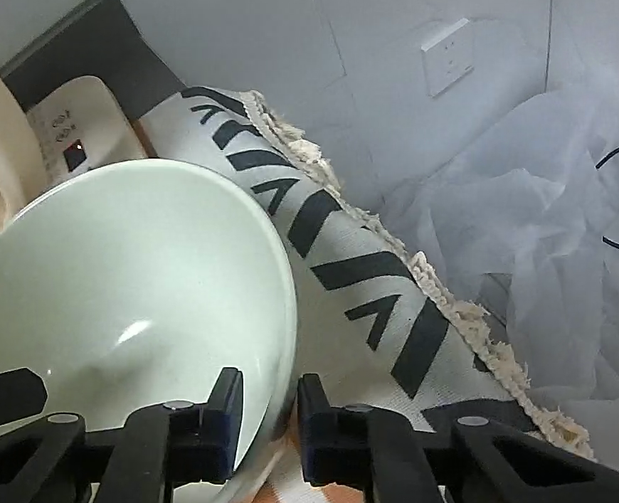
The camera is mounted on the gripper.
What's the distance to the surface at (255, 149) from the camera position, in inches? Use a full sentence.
In camera coordinates, the surface at (255, 149) has a depth of 10.8 in.
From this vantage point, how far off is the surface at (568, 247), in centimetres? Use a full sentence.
Looking through the camera, the surface at (568, 247) is about 68.0 cm away.
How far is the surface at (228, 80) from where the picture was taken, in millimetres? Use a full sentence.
From the lens, the surface at (228, 80) is about 475 mm away.
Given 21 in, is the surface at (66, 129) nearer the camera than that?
Yes
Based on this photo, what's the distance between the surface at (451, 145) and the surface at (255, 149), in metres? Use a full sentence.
The surface at (255, 149) lies at a distance from the surface at (451, 145) of about 0.570 m.
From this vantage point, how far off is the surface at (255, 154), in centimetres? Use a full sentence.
In camera coordinates, the surface at (255, 154) has a depth of 27.1 cm.
